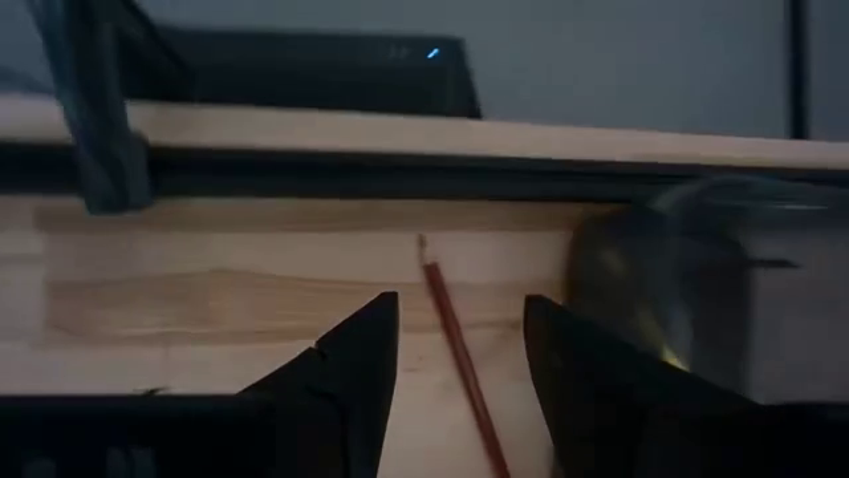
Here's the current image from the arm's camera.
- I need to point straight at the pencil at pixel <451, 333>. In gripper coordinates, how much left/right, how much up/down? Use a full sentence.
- The in-plane displacement from the gripper axis to the pencil at pixel <451, 333> amounts to 0.2 centimetres right and 6.3 centimetres down.
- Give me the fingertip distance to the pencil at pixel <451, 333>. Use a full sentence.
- The pencil at pixel <451, 333> lies roughly 11.3 centimetres from the fingertips.
